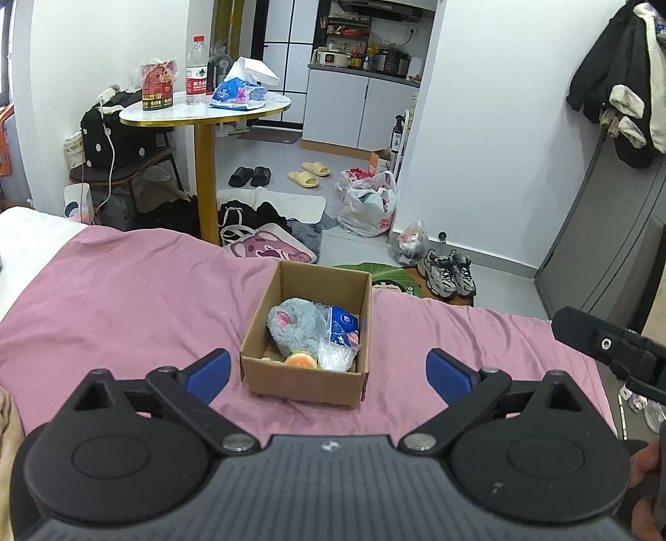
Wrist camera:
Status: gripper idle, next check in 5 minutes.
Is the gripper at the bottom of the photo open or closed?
Open

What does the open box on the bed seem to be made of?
It seems to be made of brown cardboard.

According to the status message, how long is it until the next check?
5 minutes

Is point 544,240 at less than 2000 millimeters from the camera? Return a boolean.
true

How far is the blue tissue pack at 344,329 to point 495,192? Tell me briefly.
Approximately 1246 millimeters.

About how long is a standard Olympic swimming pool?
50 metres

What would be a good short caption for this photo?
Gripper facing an open box on a bed

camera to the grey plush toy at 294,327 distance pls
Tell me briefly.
Roughly 437 millimeters from the viewpoint.

